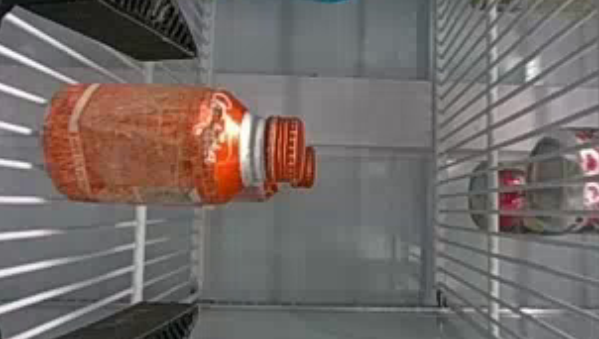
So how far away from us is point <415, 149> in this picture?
Close to 520 mm.
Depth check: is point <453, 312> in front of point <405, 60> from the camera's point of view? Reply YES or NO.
YES
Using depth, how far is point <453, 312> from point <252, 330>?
Best guess: 217 mm.
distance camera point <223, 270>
That's 532 mm.
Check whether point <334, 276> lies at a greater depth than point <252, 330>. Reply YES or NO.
YES
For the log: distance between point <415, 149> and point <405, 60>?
Straight line: 120 mm.
